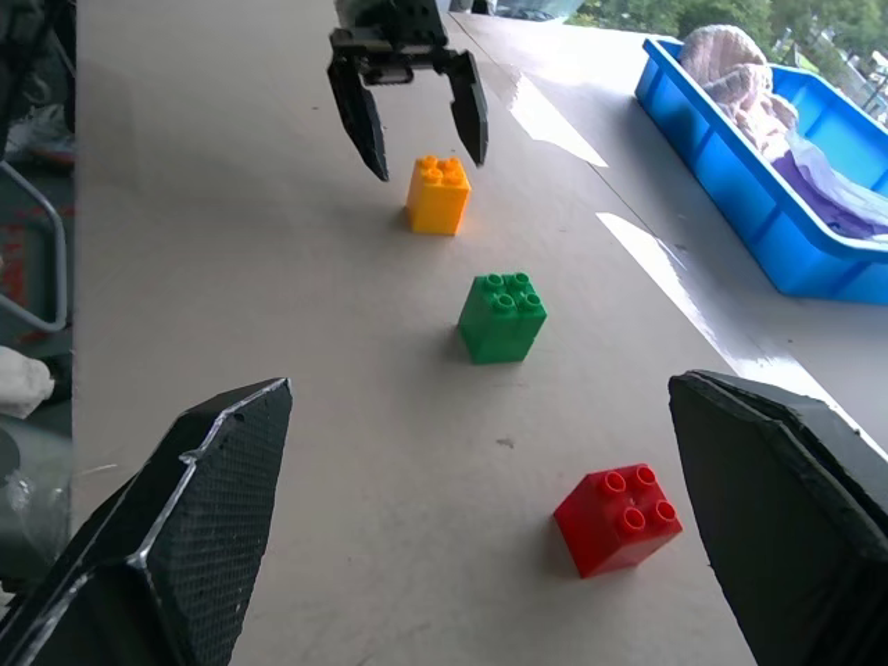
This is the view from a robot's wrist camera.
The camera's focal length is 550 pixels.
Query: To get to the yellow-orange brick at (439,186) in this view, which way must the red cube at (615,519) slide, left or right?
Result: left
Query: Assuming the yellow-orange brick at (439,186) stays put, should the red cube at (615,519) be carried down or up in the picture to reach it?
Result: up
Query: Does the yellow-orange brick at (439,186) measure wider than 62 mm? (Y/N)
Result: N
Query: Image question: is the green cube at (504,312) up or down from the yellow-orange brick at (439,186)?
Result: down
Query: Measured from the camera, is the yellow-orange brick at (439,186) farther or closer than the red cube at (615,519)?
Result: farther
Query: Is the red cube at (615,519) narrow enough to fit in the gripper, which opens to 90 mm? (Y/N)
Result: Y
